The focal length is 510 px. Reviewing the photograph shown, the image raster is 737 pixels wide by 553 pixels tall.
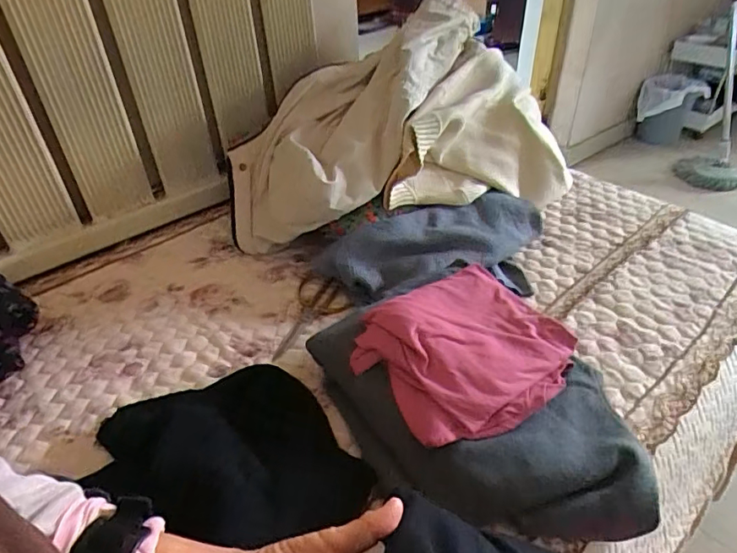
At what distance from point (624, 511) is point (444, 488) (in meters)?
0.164

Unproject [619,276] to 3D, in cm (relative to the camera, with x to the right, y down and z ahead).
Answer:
(38.7, -0.1, 79.2)

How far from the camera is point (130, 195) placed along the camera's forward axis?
0.838 m

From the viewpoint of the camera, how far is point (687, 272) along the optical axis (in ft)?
2.658

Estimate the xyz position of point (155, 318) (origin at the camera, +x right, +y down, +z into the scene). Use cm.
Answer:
(-29.7, 5.8, 71.6)

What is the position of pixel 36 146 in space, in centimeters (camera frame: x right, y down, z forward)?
(-47.1, -18.4, 72.8)

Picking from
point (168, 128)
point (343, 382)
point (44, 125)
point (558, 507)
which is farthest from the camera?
point (168, 128)

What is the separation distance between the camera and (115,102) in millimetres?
749

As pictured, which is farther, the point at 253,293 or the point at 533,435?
the point at 253,293

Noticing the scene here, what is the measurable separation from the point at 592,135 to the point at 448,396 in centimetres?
195.0

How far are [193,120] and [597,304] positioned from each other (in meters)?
0.681

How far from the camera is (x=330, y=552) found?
0.329 meters

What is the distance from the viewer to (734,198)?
2017 millimetres

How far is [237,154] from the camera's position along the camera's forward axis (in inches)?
31.09

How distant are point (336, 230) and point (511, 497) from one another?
430mm

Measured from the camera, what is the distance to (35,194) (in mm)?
754

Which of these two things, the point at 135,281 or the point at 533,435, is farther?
the point at 135,281

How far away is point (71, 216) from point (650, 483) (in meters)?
0.836

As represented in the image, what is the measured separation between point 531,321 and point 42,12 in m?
0.731

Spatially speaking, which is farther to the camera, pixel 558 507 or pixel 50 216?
pixel 50 216

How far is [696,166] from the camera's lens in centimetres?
198.5

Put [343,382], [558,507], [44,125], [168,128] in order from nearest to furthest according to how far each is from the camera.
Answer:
[558,507]
[343,382]
[44,125]
[168,128]

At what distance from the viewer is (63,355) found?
66.9 centimetres
